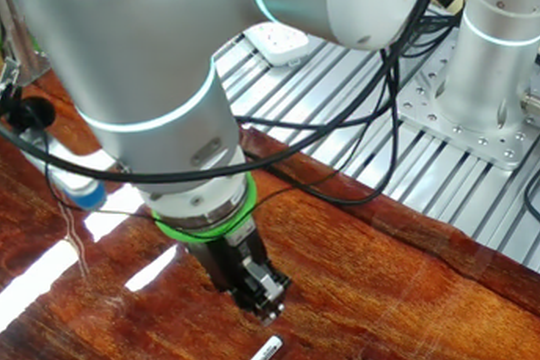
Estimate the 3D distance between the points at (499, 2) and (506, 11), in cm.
1.6
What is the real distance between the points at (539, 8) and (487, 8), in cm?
7.0
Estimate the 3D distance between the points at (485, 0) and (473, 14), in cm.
3.7
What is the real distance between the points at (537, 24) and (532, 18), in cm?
1.8
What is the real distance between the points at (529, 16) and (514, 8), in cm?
2.7
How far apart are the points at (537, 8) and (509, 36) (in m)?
0.054
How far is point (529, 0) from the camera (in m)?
0.960
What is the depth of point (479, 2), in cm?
99.4
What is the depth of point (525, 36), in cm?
100.9
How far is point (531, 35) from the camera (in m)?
1.012
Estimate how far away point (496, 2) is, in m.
0.972
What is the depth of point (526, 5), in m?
0.966
